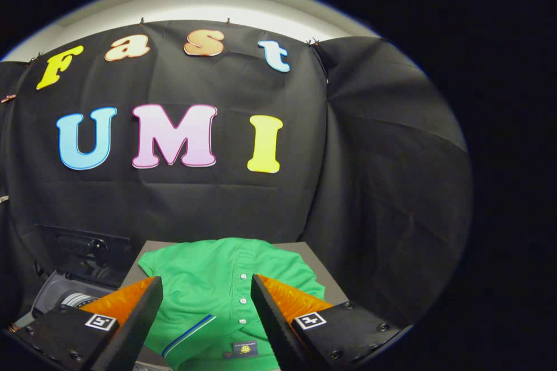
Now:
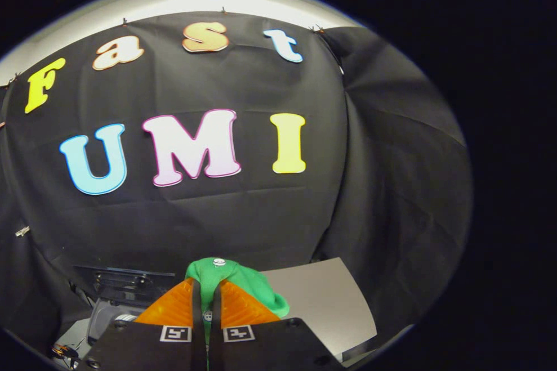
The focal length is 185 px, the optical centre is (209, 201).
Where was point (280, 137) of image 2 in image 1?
[257, 137]
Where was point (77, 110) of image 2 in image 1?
[81, 91]
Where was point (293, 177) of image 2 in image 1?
[267, 177]
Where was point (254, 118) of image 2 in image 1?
[234, 117]
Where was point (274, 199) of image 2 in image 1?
[246, 194]
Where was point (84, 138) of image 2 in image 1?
[79, 117]
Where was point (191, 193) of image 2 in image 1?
[166, 179]
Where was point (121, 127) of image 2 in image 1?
[114, 111]
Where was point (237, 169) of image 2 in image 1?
[212, 161]
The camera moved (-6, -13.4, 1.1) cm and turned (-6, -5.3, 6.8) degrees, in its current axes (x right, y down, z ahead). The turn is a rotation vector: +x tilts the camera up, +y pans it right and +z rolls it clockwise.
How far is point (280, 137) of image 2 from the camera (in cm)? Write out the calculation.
In image 1: (257, 137)
Lens distortion: too large to triangulate
Estimated depth ≈ 69.5 cm
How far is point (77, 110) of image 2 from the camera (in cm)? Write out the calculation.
In image 1: (81, 91)
Lens distortion: too large to triangulate
Estimated depth ≈ 54.2 cm
